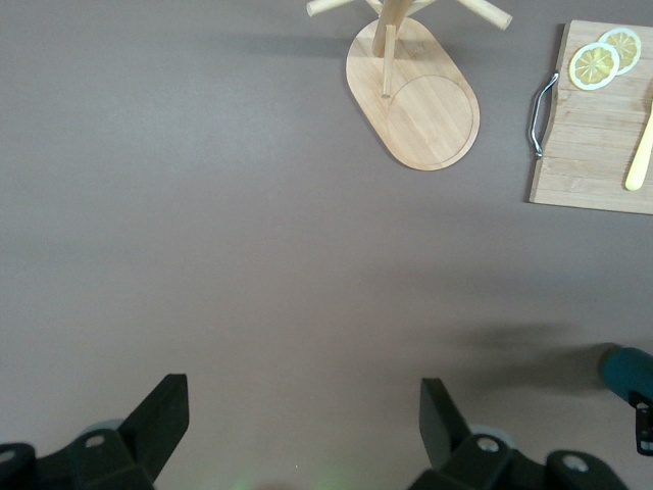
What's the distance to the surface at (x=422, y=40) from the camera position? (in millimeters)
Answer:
526 mm
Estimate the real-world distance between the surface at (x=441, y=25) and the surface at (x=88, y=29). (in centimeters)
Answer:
48.5 cm
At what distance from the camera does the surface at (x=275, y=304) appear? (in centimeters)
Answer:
62.1 cm
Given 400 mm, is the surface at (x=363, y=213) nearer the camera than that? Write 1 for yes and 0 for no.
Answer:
0
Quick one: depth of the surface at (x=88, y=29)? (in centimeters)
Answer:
54.2 cm
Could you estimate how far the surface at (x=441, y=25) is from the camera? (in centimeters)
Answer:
52.9 cm
